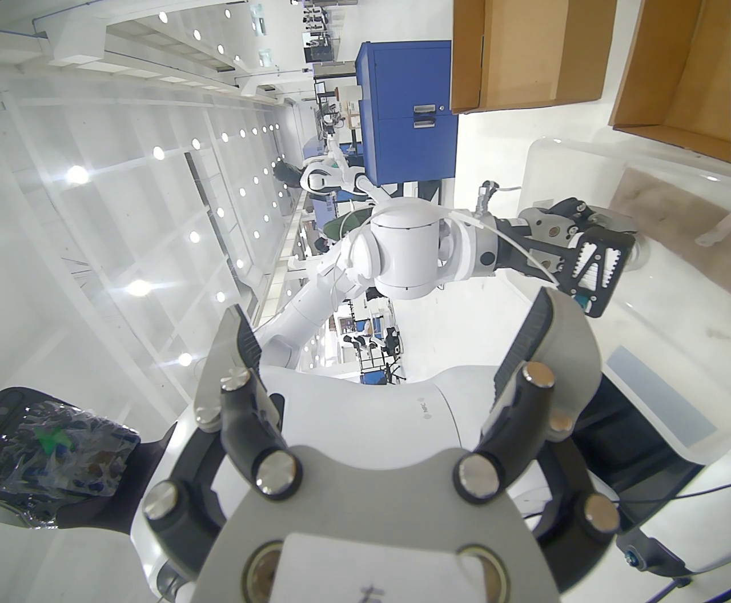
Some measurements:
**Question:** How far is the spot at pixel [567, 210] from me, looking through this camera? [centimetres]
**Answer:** 29.1 centimetres

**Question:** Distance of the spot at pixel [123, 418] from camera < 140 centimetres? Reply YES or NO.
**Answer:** NO

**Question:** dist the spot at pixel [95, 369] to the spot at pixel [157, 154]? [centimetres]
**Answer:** 306.8 centimetres

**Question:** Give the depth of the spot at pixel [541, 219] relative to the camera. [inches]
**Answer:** 11.4 inches

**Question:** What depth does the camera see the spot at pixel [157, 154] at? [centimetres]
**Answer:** 384.9 centimetres

